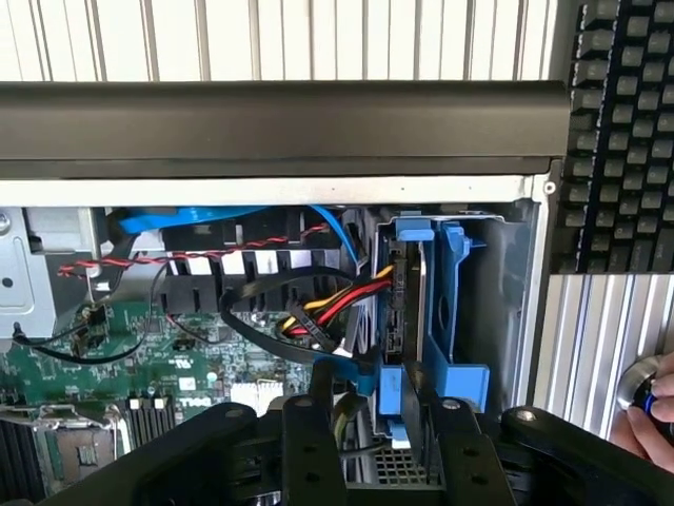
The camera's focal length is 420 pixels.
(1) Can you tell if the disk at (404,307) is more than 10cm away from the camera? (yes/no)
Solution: yes
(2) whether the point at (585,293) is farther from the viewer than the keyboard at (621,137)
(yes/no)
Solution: yes
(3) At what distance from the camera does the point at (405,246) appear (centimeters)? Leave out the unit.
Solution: 19.7
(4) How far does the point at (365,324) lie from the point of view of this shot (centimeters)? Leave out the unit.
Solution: 26.6
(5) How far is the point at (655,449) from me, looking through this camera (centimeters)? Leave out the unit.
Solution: 36.0
